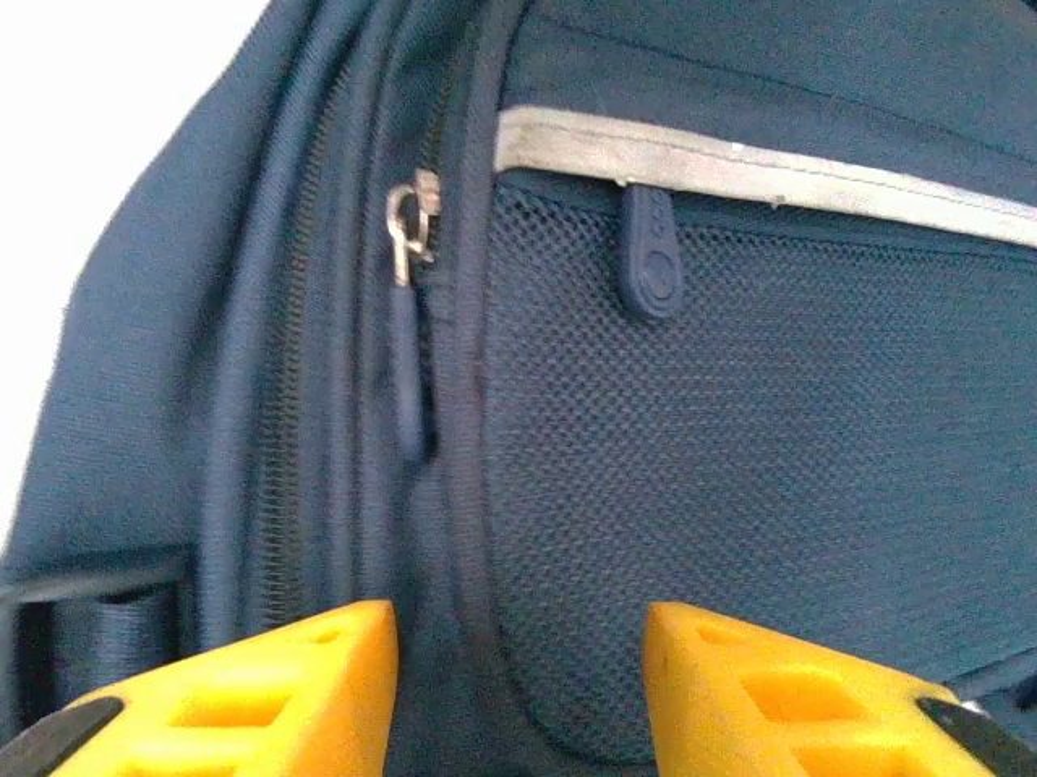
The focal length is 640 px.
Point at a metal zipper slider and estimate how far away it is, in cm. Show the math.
Pixel: (412, 428)
Endpoints: (400, 446), (415, 175)
Size in the image = √((415 - 400)² + (446 - 175)²) = 271 px
True size ≈ 4.3 cm
Distance from the camera = focal length × true size / size in the image = 640 × 4.3 / 271 = 10.2 cm
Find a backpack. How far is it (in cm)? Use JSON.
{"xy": [524, 322], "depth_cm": 10.2}
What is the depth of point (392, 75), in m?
0.103
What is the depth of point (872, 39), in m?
0.134
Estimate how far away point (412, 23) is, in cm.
10.4
